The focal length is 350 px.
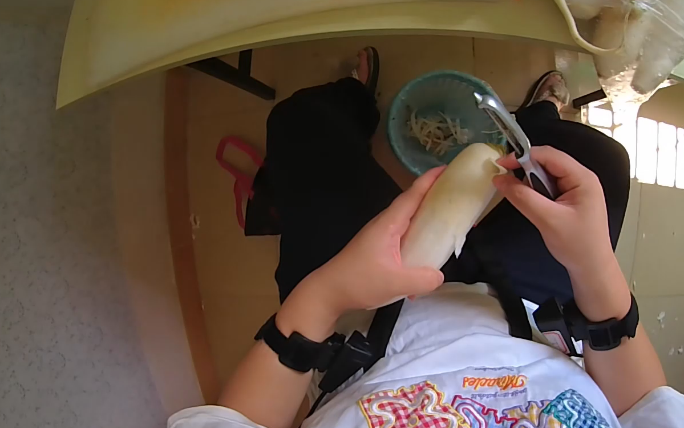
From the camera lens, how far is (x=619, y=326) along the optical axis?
22.7 cm

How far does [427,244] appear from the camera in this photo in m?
0.289

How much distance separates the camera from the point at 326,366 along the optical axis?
328 mm

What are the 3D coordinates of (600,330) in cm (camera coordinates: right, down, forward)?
(23.2, 10.0, 24.0)

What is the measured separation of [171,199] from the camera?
102.9 cm

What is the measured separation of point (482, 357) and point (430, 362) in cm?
4.9

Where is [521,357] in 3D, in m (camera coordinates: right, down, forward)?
(0.168, 0.133, 0.277)

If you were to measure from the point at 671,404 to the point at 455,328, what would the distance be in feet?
0.814

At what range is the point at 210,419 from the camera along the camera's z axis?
26.0 cm

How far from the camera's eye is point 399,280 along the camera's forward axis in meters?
0.275

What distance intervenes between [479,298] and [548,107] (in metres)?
0.737

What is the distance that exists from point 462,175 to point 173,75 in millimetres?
1076

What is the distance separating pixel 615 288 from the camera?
0.229 m

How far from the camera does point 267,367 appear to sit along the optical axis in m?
0.312

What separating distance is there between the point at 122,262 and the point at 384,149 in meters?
0.756

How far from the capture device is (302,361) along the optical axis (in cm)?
30.9

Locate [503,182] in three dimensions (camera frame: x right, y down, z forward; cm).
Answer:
(13.1, -2.9, 26.5)

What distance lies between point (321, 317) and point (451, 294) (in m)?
0.155
